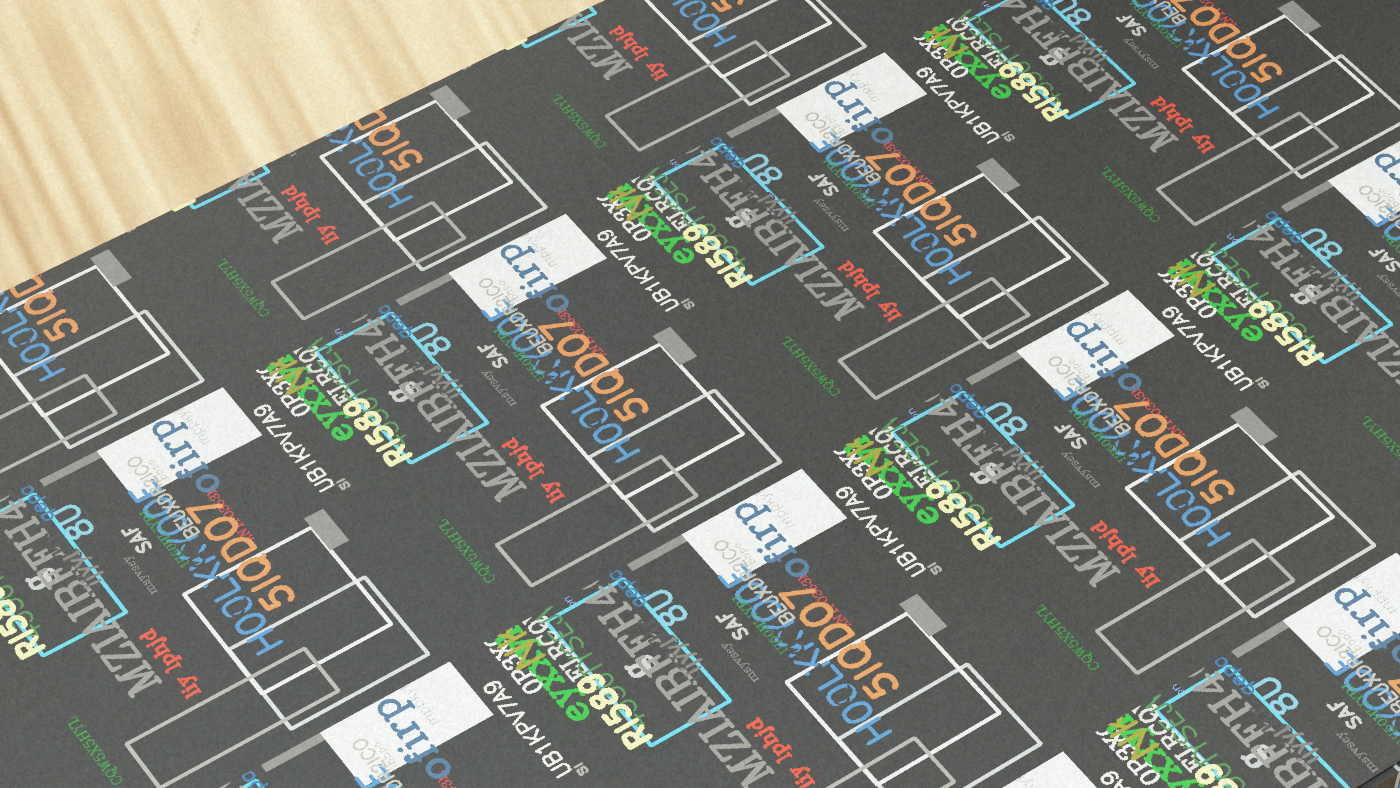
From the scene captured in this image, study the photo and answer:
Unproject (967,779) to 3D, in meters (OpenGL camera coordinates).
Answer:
(0.033, -0.047, -0.521)

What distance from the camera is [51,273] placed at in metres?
0.572

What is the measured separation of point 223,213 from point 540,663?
3.48 inches

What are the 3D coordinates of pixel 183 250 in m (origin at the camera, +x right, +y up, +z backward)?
(-0.070, 0.020, -0.576)

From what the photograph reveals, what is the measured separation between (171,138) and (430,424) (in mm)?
78

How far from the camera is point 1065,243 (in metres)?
0.579

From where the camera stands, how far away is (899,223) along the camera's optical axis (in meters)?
0.581

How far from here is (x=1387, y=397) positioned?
562 mm

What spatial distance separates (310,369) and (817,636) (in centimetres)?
8.0

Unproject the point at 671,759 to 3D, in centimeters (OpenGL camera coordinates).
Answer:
(-0.4, -4.5, -52.2)

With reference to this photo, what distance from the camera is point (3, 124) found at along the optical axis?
24.01 inches

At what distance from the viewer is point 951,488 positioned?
551 millimetres

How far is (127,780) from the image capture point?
51.9 centimetres

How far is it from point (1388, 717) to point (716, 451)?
9.4cm

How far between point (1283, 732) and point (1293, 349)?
0.208ft

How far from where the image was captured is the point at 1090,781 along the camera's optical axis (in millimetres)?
521

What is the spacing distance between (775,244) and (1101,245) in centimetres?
4.5

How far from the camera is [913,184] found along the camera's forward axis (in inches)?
23.04
